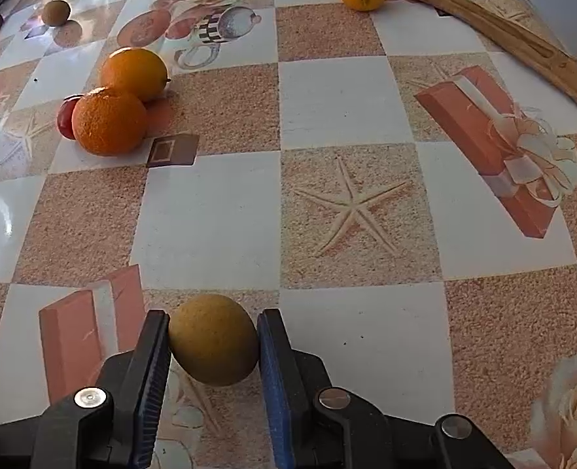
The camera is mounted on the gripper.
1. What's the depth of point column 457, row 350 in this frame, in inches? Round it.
5 in
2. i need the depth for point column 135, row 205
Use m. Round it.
0.17 m
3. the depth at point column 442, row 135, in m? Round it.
0.18 m
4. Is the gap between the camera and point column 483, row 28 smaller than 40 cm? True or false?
true
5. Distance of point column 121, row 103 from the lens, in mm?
171 mm
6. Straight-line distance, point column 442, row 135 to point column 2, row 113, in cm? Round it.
29 cm
